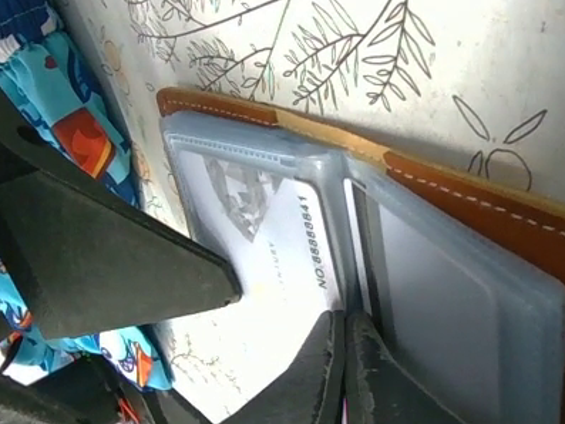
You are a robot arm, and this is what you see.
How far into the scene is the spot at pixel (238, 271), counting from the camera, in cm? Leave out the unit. 17.9
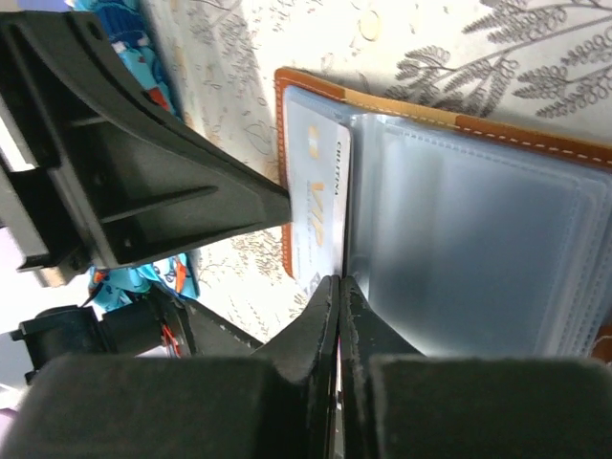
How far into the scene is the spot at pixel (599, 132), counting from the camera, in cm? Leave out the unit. 8.7
